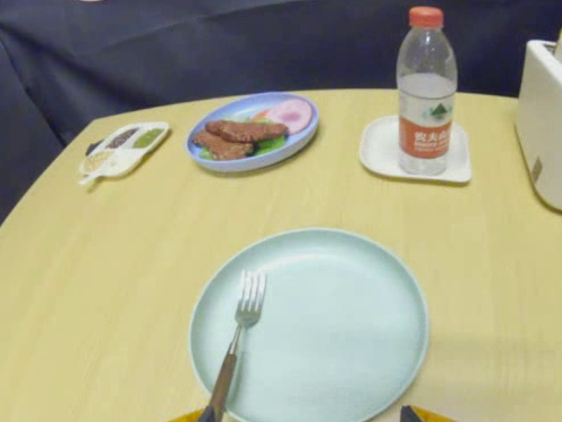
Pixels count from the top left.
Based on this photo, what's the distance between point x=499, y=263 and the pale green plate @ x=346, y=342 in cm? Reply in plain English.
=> Taking depth into account, point x=499, y=263 and the pale green plate @ x=346, y=342 are 17.8 centimeters apart.
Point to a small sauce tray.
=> x=124, y=149
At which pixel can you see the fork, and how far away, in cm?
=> x=245, y=318, 32.0 centimeters
